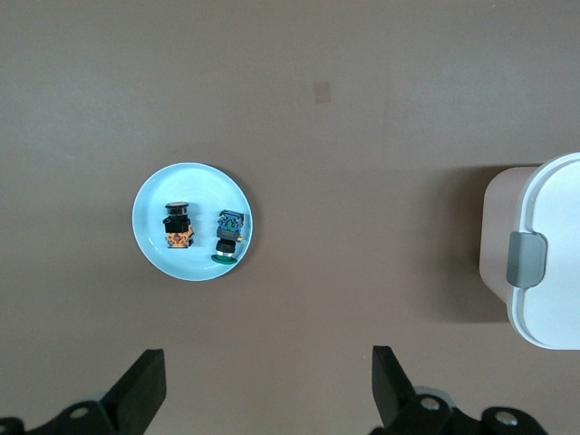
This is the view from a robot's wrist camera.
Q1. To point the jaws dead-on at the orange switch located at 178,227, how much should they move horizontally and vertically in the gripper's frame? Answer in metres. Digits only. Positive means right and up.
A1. [-0.160, 0.023]

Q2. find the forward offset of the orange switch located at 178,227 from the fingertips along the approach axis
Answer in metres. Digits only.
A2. 0.358

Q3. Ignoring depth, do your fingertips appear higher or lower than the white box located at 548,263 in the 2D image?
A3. lower

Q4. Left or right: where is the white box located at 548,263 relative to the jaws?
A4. right

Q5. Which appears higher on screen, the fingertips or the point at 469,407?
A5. the fingertips

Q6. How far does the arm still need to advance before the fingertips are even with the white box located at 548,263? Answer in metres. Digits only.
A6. 0.232

